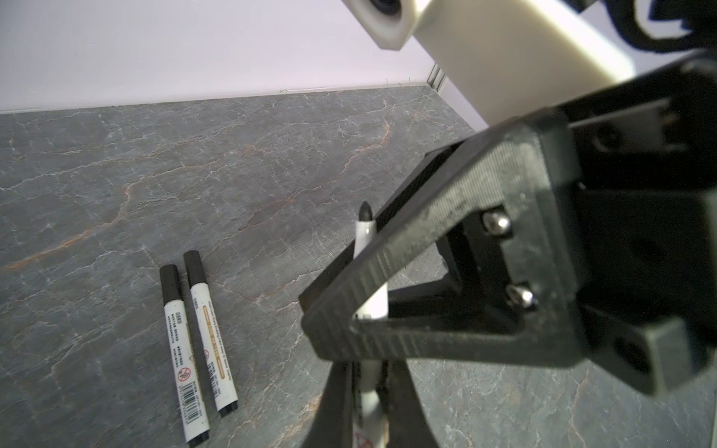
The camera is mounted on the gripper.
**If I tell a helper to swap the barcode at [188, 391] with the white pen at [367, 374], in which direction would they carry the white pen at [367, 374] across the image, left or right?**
left

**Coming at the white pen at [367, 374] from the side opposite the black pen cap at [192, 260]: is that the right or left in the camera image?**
right

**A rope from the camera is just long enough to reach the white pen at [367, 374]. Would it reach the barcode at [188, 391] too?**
no

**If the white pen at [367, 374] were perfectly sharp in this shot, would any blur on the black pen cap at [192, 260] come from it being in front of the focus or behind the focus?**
behind the focus

